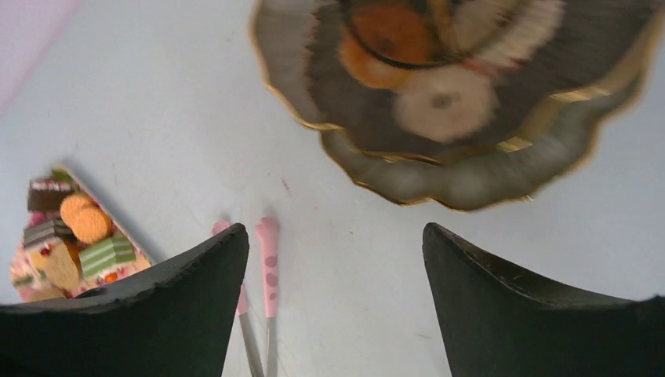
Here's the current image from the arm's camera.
Measured from the fingertips, the white donut at pixel (x=446, y=103) is 0.157 meters away.
The remaining forward travel before the fingers are even with the dark scalloped stand at pixel (x=470, y=184) is 0.080 meters.
The distance from the fingertips to the orange treat at pixel (x=393, y=35) is 0.187 meters.
For alignment with the dark scalloped stand at pixel (x=470, y=184), the direction of travel is right.
